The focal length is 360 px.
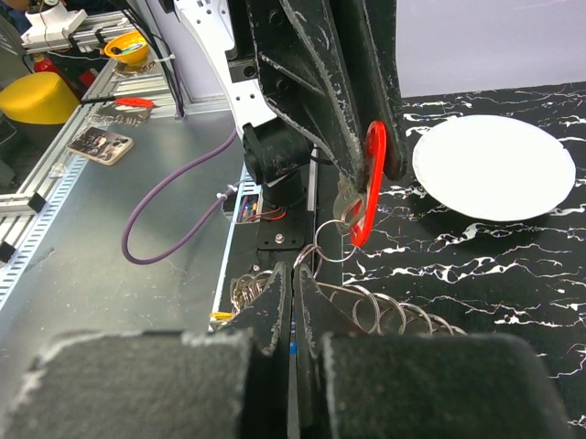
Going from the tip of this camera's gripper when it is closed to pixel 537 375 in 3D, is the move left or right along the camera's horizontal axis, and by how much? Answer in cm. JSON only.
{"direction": "right", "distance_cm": 2.3}

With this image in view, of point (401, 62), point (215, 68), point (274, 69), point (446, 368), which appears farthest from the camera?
point (401, 62)

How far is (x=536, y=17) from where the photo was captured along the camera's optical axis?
61.2 centimetres

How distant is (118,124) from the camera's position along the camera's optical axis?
775mm

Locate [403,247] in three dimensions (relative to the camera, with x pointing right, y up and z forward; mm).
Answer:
(145, -33, 487)

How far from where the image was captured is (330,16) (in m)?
0.126

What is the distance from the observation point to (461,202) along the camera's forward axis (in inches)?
19.43

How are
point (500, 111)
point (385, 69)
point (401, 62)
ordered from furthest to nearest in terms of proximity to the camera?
point (401, 62)
point (500, 111)
point (385, 69)

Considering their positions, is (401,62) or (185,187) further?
(401,62)

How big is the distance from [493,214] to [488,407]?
495mm

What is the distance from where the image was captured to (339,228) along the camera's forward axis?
0.515 metres

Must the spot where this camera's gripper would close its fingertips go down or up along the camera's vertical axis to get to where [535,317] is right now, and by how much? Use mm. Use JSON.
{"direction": "down", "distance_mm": 88}

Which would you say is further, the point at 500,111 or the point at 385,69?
the point at 500,111

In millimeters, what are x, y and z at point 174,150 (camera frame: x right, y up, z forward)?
(-236, 141, 691)

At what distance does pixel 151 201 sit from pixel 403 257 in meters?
0.424

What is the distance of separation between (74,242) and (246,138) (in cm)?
36.3

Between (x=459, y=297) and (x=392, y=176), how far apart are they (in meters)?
0.356

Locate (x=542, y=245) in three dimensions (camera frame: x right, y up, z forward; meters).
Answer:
(0.316, -0.029, 0.456)

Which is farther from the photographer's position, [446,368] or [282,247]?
[282,247]

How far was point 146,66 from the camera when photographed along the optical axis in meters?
0.922

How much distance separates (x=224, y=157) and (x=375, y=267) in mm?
347

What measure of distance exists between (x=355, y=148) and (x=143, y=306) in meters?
0.454

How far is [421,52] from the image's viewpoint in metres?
0.676

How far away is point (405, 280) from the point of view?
45.7 cm

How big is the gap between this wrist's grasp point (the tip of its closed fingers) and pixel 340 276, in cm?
33.8

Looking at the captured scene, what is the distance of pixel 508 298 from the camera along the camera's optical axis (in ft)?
1.387

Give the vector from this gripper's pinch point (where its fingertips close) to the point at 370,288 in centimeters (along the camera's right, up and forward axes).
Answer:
(9.6, -6.4, 30.9)
